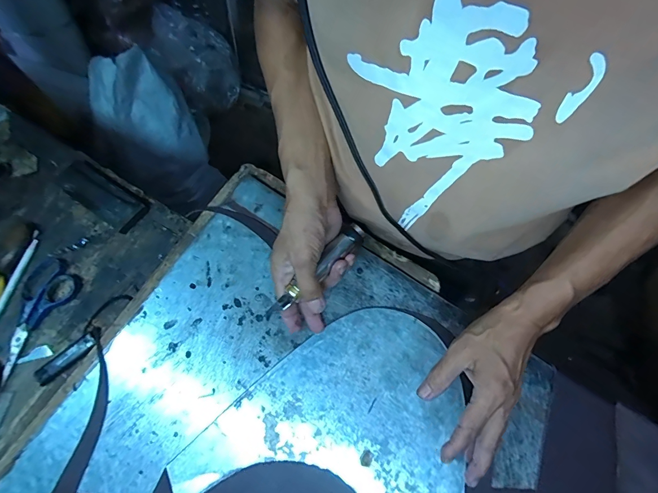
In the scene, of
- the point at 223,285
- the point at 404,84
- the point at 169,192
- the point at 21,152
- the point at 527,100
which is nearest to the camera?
the point at 527,100

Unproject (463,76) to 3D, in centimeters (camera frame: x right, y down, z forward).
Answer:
(7.9, -10.0, 21.5)

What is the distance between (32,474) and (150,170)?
0.852m

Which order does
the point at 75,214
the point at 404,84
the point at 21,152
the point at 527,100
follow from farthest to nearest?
the point at 21,152
the point at 75,214
the point at 404,84
the point at 527,100

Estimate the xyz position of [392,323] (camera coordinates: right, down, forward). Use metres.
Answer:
(0.076, 0.093, 0.438)

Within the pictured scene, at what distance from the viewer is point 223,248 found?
0.473 metres

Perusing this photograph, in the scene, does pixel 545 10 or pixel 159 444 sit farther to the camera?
pixel 159 444

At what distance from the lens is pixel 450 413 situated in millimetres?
405

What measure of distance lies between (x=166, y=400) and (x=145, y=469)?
0.071m

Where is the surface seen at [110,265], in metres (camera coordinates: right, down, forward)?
(-0.302, 0.027, 0.503)

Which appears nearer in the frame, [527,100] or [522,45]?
[522,45]

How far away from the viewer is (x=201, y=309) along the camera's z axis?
453mm

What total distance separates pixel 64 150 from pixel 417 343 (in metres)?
0.612

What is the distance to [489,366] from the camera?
335 millimetres

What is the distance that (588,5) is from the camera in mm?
163

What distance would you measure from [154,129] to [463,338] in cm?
105.2

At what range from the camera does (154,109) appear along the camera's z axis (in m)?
1.048

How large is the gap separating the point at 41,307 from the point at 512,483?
0.602 meters

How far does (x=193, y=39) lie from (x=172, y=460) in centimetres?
149.1

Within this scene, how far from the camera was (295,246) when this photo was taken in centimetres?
35.8

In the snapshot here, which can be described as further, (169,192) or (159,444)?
(169,192)

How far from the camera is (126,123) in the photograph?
1005 mm

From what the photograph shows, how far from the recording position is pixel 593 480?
376mm
